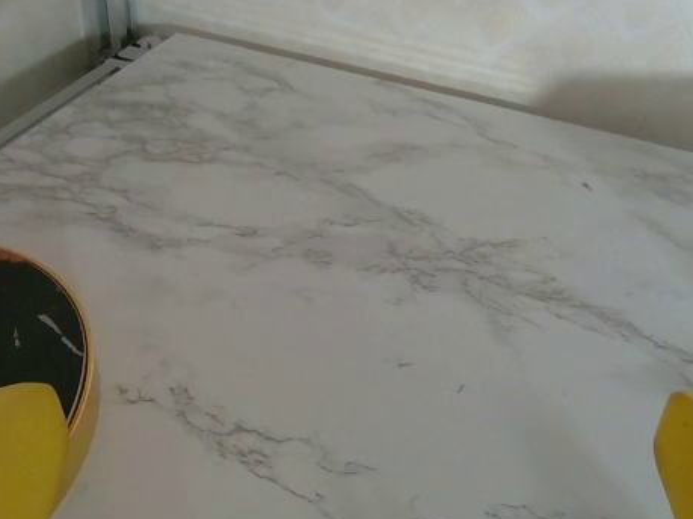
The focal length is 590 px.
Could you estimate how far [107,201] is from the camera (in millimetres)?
301

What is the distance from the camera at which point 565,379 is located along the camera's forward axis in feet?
0.826

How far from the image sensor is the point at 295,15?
46.8 cm

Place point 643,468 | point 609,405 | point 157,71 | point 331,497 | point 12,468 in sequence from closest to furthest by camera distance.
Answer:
1. point 12,468
2. point 331,497
3. point 643,468
4. point 609,405
5. point 157,71

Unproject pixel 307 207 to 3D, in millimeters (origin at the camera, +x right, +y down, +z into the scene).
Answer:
(-21, -28, 321)

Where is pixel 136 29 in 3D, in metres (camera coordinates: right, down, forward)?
(-0.181, -0.199, 0.501)

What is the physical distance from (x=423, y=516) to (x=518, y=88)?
0.362 m

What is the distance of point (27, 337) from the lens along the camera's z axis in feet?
0.672

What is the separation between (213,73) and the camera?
0.430m

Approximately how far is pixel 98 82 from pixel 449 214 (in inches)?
10.51

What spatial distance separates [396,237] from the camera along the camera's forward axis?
31.1 cm

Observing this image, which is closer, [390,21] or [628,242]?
[628,242]

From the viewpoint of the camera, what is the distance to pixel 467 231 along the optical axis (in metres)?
0.323

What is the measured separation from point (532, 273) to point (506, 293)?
0.94 inches

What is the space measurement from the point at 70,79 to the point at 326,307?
1.136ft

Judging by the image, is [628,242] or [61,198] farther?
[628,242]

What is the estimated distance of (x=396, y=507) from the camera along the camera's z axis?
0.200 m

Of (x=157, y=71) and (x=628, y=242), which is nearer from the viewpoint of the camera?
(x=628, y=242)

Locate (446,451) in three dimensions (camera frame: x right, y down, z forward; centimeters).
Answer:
(3.7, 7.0, 21.9)

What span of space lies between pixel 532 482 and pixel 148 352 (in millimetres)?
152

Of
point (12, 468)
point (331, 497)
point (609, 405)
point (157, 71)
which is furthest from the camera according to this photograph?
point (157, 71)

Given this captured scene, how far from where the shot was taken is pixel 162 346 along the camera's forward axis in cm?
23.7

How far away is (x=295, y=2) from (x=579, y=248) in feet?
0.964
